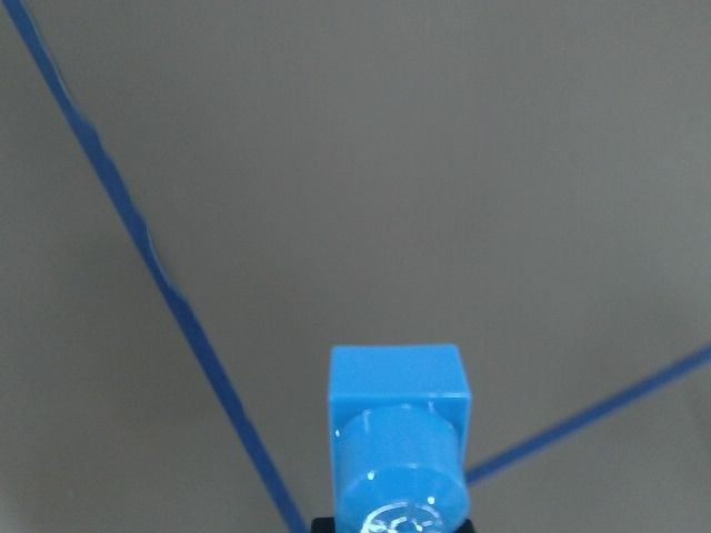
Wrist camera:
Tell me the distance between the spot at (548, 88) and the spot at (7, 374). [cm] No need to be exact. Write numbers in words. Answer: Thirty-one centimetres
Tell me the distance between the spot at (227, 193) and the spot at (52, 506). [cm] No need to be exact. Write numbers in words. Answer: Nineteen centimetres
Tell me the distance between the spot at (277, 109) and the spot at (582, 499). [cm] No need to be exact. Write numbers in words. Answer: Twenty-nine centimetres
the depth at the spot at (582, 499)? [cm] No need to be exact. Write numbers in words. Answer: Thirty-two centimetres
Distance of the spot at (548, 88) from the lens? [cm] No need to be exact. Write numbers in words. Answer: Twenty-seven centimetres
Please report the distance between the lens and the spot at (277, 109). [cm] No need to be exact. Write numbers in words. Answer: Twenty-five centimetres
